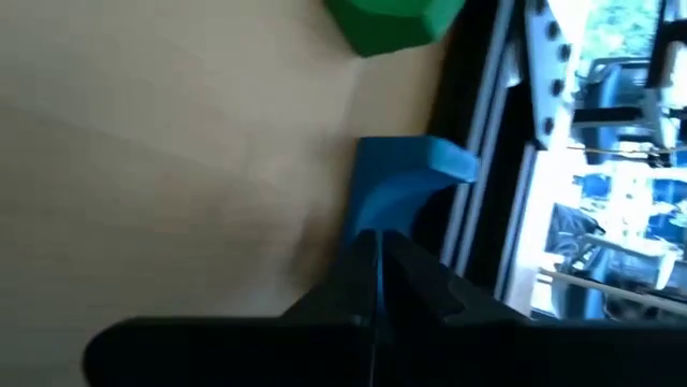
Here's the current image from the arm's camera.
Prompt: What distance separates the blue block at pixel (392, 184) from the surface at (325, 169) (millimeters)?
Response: They're about 22 mm apart.

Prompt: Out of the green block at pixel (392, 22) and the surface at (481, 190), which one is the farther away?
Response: Looks like the surface at (481, 190).

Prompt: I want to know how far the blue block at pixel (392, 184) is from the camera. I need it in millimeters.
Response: Estimated at 112 mm.

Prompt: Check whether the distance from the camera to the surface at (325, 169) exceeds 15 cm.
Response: no

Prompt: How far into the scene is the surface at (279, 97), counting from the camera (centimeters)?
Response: 9.7 cm.

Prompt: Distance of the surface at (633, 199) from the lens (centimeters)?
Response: Around 226.8 cm.

